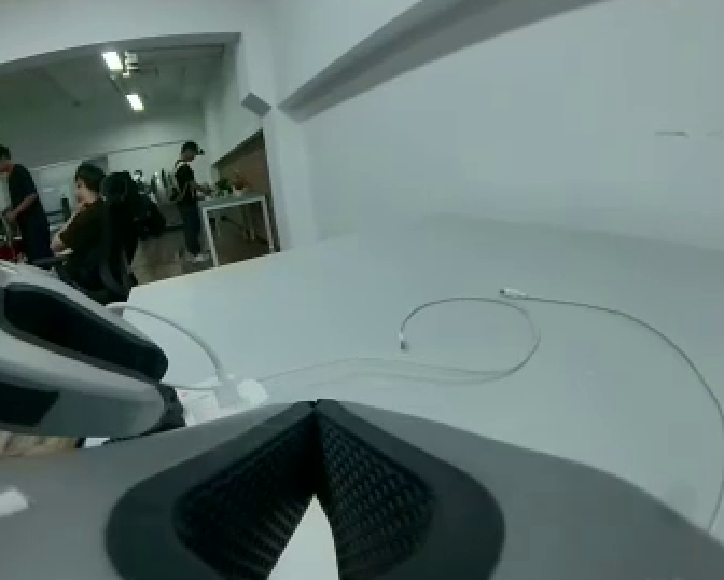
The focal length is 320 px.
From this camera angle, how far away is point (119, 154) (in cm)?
406.9

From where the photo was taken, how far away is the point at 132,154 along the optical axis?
4.165 meters

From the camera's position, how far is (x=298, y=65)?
1714 millimetres

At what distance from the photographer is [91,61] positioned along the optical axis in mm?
2890

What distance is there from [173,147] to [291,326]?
5.495 m

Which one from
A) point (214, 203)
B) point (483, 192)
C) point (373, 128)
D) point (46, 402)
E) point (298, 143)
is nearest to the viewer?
point (46, 402)

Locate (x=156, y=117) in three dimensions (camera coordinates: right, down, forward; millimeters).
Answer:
(-3339, -2757, 4156)

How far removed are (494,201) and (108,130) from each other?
5.782 metres

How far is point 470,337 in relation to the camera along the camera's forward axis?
1.275 ft

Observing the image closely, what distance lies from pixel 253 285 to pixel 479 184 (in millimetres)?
888

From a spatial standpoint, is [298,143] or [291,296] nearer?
[291,296]

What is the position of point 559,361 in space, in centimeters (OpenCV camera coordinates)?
(20.6, 7.8, 31.9)

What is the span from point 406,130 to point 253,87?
1.566 meters

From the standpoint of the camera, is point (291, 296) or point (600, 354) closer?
point (600, 354)

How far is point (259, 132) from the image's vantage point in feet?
10.297

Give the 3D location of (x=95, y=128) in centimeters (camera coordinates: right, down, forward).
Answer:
(-428.4, -251.5, 377.6)

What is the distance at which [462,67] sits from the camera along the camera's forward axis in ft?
3.233

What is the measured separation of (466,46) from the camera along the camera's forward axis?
93.4 cm

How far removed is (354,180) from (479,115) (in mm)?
984

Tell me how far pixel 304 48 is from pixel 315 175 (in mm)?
958

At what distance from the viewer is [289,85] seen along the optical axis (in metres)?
1.904

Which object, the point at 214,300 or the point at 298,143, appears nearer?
the point at 214,300

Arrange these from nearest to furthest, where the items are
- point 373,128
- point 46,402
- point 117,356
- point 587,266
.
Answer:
point 46,402
point 117,356
point 587,266
point 373,128
